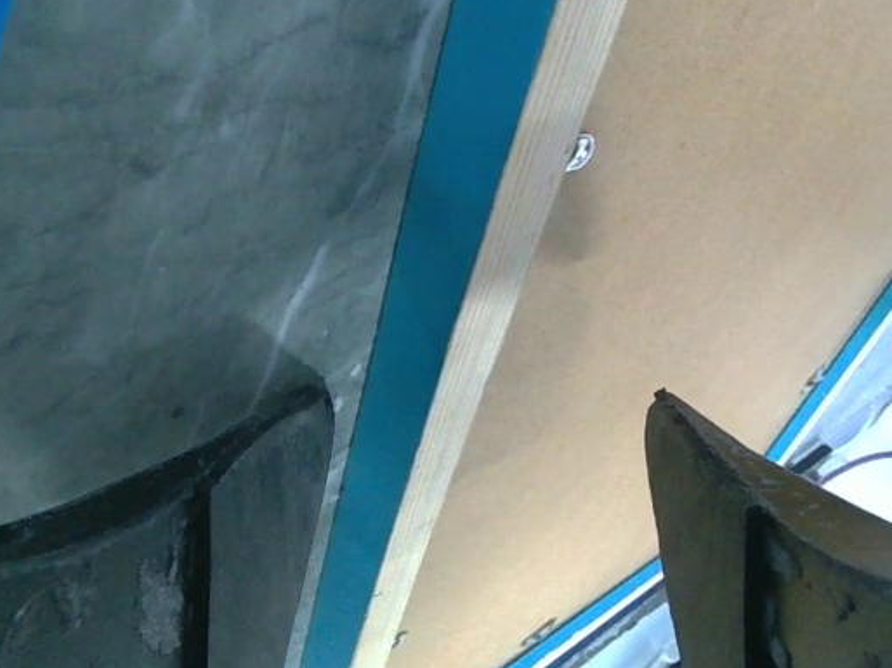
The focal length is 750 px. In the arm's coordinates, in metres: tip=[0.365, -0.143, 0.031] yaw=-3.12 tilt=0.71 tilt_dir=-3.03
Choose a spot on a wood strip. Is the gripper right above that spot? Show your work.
Wood strip: pixel (550, 110)
Where the gripper would land: (461, 378)
Error right in the picture ≈ 0.019 m
Error up in the picture ≈ 0.056 m
Picture right, in the arm's axes = (cos(yaw), sin(yaw)) = (cos(-3.12), sin(-3.12)) = (-1.000, -0.022)
Picture up, in the arm's axes = (-sin(yaw), cos(yaw)) = (0.022, -1.000)
Move = error right × picture right + error up × picture up = 0.019 × (-1.000, -0.022) + 0.056 × (0.022, -1.000) = (-0.018, -0.056) m
New position = tip + move = (0.365, -0.143) + (-0.018, -0.056) = (0.347, -0.199) m
Length of the move = √((-0.018)² + (-0.056)²) = 0.059 m
Lined up (within 0.02 m)? 0.059 ≥ 0.02, so no
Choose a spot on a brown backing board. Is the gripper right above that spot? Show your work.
Brown backing board: pixel (837, 26)
Where the gripper would land: (461, 378)
Error right in the picture ≈ 0.130 m
Error up in the picture ≈ 0.030 m
Picture right, in the arm's axes = (cos(yaw), sin(yaw)) = (cos(-3.12), sin(-3.12)) = (-1.000, -0.022)
Picture up, in the arm's axes = (-sin(yaw), cos(yaw)) = (0.022, -1.000)
Move = error right × picture right + error up × picture up = 0.130 × (-1.000, -0.022) + 0.030 × (0.022, -1.000) = (-0.129, -0.033) m
New position = tip + move = (0.365, -0.143) + (-0.129, -0.033) = (0.236, -0.176) m
Length of the move = √((-0.129)² + (-0.033)²) = 0.133 m
Lined up (within 0.02 m)? 0.133 ≥ 0.02, so no
